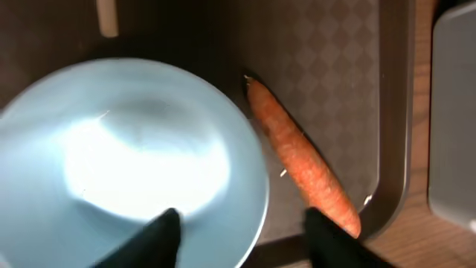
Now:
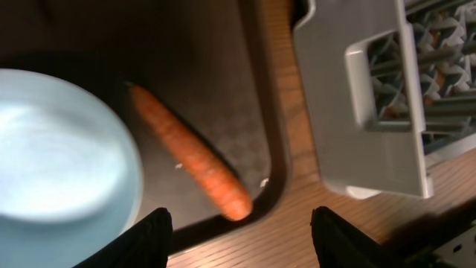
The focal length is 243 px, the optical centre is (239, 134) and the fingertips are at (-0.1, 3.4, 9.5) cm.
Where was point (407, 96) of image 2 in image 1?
out of view
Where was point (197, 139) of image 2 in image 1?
[314, 150]
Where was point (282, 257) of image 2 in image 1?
out of view
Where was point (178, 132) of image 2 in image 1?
[297, 141]
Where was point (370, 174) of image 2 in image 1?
out of view
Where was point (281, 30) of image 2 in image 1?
[423, 17]
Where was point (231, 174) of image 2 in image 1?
[344, 192]
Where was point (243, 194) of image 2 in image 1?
[355, 218]
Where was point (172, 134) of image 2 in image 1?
[291, 143]
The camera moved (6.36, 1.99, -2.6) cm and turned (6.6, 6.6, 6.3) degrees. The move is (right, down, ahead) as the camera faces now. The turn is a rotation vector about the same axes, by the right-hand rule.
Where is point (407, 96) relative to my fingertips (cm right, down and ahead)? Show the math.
In image 1: out of view, so can't triangulate
Estimated depth ≈ 14.8 cm
Right of the camera = (x - centre x) · depth / focal length = (407 - 239) · 14.8 / 243 = 10.2 cm
Down from the camera = (y - centre y) · depth / focal length = (96 - 134) · 14.8 / 243 = -2.3 cm
From the fingertips = (right, down, depth) - fingertips = (10.2, -2.3, 14.8) - (-0.1, 3.4, 9.5) = (10.3, -5.7, 5.3) cm
Is that point where the fingertips would close? no
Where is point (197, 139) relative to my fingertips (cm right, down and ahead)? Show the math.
In image 1: (314, 150)
Lens distortion: small
With the camera's turn undone = (314, 150) rotated by (-6.6, -6.6, -6.3) degrees = (288, 171)
Disparity in x = 288 - 197 = 91 px
Pixels from centre = 288 - 239 = 49 px
Depth = (focal length · move right - pixels from centre · move ahead) / disparity = (243 · 6.36 - 49 · (-2.6)) / 91 = (1545.48 - (-127.4)) / 91 = 1672.88 / 91 = 18.4 cm
Right of the camera = (x - centre x) · depth / focal length = (197 - 239) · 18.4 / 243 = -3.2 cm
Down from the camera = (y - centre y) · depth / focal length = (139 - 134) · 18.4 / 243 = 0.4 cm
From the fingertips = (right, down, depth) - fingertips = (-3.2, 0.4, 18.4) - (-0.1, 3.4, 9.5) = (-3.1, -3.0, 8.9) cm
Is that point where the fingertips would close? no
